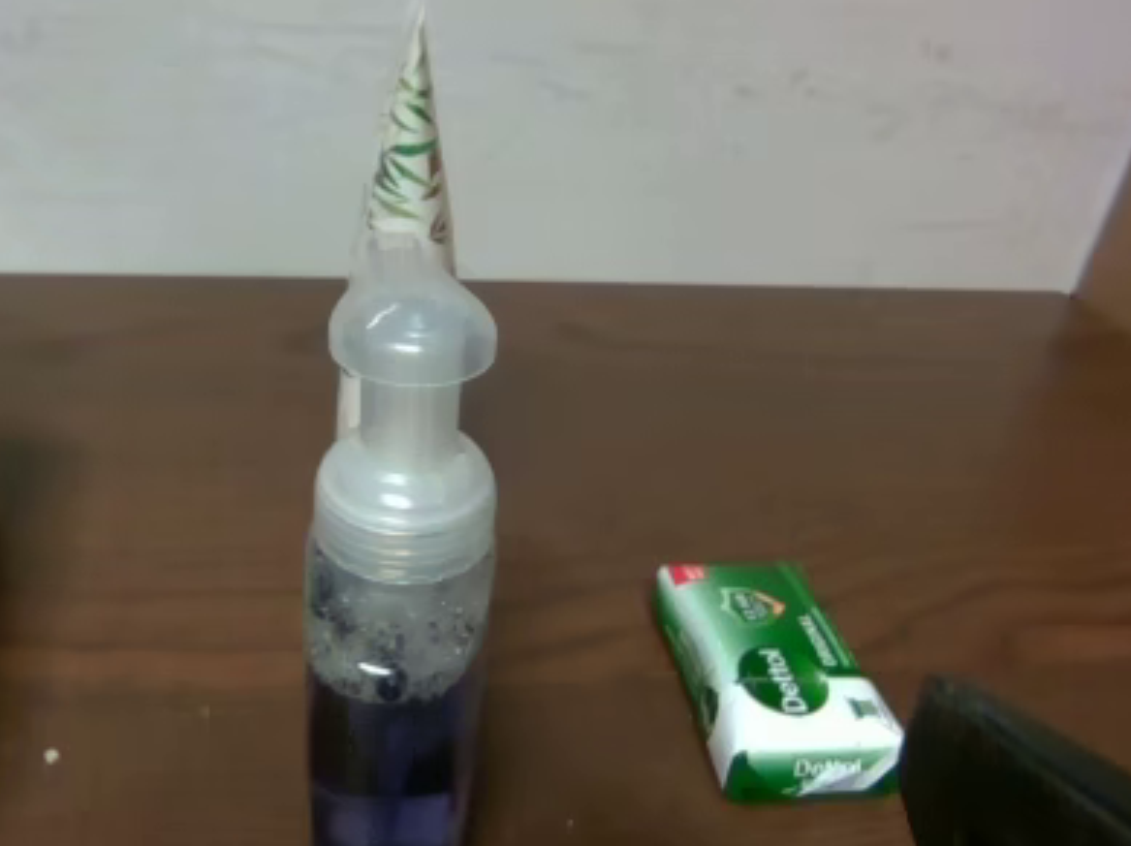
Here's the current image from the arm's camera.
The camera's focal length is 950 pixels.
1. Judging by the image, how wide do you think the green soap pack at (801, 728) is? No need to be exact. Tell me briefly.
Probably around 5 cm.
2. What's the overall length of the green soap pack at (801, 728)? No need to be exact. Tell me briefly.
around 8 cm
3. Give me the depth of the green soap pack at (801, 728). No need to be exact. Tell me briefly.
About 28 cm from the camera.
